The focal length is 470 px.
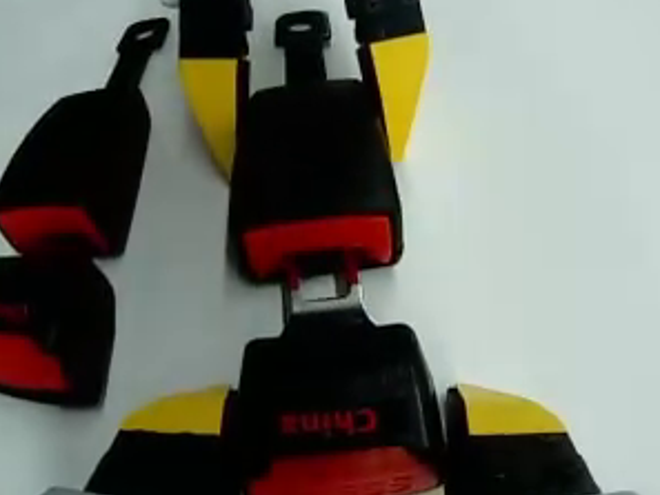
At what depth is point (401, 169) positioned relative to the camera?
0.18 metres

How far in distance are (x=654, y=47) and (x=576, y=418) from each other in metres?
0.23

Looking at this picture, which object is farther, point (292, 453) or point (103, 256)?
point (103, 256)

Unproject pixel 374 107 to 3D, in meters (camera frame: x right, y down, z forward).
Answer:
(0.016, -0.049, 0.160)

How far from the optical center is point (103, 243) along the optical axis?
150 millimetres

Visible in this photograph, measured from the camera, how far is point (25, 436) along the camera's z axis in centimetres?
12.7

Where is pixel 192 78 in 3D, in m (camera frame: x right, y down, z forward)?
(-0.048, -0.058, 0.152)

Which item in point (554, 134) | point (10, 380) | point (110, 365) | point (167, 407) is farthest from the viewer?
point (554, 134)

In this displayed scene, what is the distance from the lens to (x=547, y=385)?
0.428ft

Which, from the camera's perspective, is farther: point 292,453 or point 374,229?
point 374,229

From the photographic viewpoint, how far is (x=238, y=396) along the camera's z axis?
0.12 metres

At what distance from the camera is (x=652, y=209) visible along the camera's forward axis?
0.522 ft

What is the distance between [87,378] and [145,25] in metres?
0.20

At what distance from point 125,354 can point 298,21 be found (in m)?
0.17

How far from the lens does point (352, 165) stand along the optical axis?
0.14 m

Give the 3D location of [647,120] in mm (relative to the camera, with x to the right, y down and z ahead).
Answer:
(155, -56, 184)

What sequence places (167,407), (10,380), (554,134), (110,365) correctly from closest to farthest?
1. (167,407)
2. (10,380)
3. (110,365)
4. (554,134)

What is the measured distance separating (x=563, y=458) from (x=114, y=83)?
23.0cm

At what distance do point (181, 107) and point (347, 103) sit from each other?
9.0 cm

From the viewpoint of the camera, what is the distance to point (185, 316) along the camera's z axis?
150 mm

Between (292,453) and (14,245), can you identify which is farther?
(14,245)

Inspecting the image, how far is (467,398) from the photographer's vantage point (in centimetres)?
10.6

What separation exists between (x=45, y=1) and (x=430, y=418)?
388 mm
